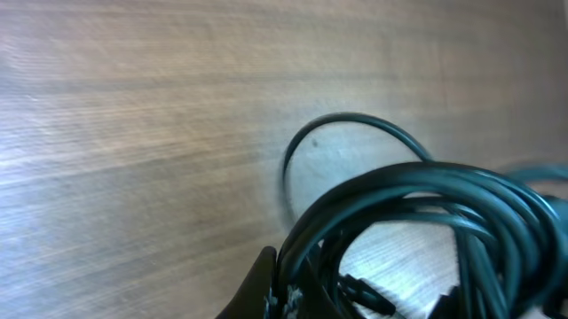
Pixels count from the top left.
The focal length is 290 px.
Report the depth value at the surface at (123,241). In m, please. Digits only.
0.194
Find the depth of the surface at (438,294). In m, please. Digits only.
0.348
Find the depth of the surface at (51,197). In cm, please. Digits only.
17.7
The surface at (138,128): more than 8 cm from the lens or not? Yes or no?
Yes
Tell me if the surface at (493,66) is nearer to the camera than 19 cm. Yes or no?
No
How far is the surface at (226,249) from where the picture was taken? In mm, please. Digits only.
228
